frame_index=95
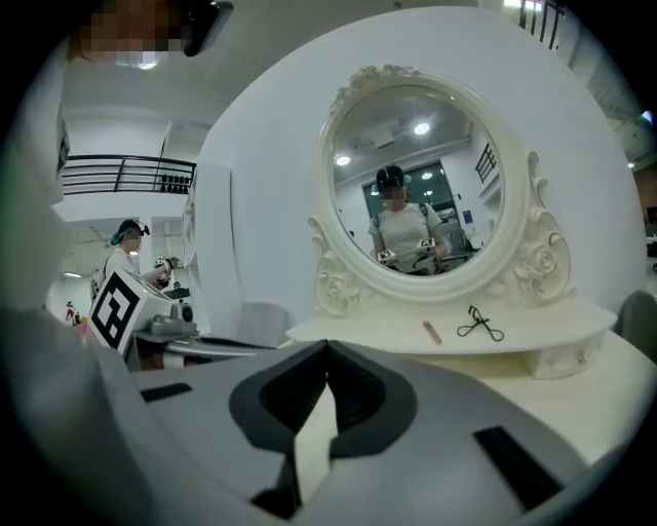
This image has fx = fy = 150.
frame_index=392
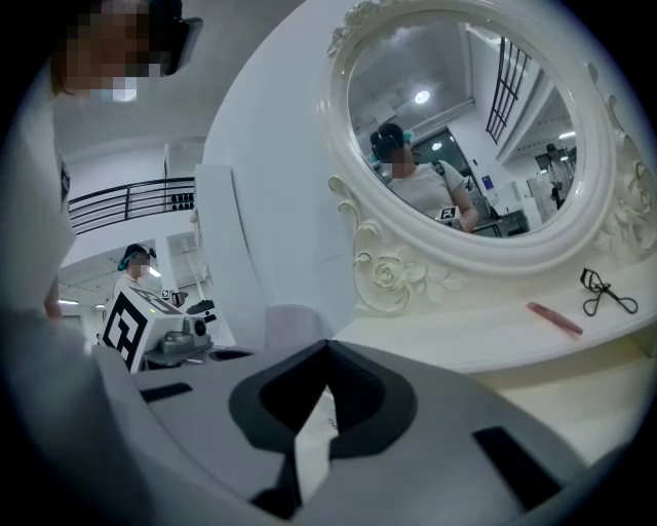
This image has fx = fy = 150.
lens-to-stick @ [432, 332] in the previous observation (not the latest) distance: 25 cm
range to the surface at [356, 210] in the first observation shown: 42 cm
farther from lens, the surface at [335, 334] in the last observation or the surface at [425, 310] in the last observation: the surface at [335, 334] in the last observation
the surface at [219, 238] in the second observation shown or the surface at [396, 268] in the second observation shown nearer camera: the surface at [396, 268] in the second observation shown
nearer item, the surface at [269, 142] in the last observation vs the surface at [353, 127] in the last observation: the surface at [353, 127] in the last observation
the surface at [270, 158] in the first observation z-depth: 62 cm
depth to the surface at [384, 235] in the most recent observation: 27 cm
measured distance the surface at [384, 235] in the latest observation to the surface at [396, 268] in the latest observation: 6 cm
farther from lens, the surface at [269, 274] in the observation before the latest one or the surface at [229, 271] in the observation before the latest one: the surface at [229, 271] in the observation before the latest one
